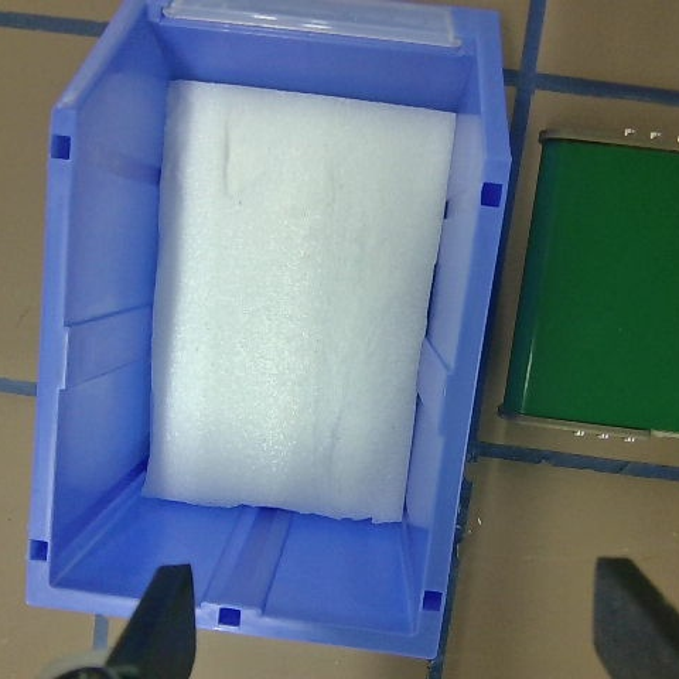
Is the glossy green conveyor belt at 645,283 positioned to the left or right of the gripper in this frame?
right
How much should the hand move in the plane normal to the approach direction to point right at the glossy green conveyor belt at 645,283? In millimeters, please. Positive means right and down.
[157, -68]
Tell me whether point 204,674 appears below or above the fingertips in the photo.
below
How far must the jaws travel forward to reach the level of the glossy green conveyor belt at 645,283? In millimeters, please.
207
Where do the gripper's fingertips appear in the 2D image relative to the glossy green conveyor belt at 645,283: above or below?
below
